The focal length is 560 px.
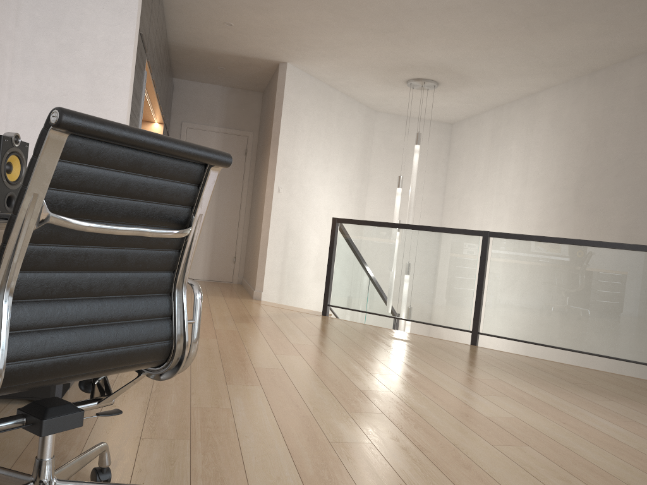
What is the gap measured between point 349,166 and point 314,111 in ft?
3.68

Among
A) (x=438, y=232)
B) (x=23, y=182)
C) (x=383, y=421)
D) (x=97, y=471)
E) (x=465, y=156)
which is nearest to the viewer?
(x=23, y=182)

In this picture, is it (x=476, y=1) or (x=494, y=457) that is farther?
(x=476, y=1)

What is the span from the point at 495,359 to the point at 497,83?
3.33 meters

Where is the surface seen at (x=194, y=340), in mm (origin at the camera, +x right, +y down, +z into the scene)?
(-335, 254, 1461)

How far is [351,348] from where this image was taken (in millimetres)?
4163

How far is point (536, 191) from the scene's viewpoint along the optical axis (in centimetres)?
625

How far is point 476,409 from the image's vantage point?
9.55 feet

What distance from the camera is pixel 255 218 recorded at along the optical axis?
7.12 metres

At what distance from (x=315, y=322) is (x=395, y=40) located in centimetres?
274

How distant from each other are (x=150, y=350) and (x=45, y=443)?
0.31m

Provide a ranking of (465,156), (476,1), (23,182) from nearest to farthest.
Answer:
(23,182), (476,1), (465,156)

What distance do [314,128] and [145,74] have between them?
325 centimetres

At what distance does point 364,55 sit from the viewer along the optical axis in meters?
5.79

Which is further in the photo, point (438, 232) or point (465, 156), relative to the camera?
point (465, 156)

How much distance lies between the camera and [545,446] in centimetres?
246

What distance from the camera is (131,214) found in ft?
4.07

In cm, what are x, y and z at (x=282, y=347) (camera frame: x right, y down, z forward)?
(-29, 74, 392)

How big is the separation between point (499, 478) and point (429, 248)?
10.5 feet

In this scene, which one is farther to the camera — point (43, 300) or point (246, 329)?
point (246, 329)

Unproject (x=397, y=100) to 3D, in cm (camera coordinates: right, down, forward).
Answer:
(98, -189, 744)

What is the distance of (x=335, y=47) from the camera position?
18.4 ft

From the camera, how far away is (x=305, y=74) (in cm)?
662
